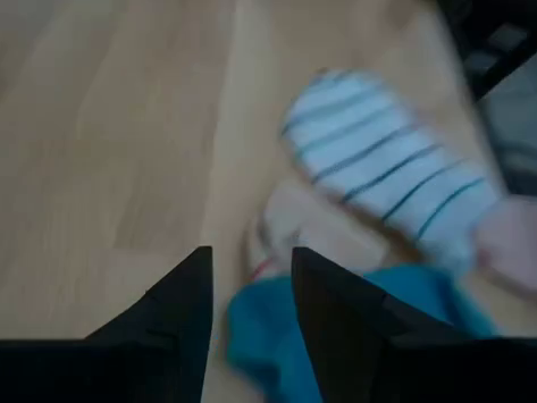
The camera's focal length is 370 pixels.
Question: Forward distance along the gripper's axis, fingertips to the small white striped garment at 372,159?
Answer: 140 millimeters

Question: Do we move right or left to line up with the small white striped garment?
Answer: right

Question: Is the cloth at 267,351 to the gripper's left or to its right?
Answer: right

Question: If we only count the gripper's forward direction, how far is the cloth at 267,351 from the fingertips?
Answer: 33 millimeters

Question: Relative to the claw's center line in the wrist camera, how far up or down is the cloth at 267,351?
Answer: down by 62 millimeters

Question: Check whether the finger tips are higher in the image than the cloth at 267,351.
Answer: yes

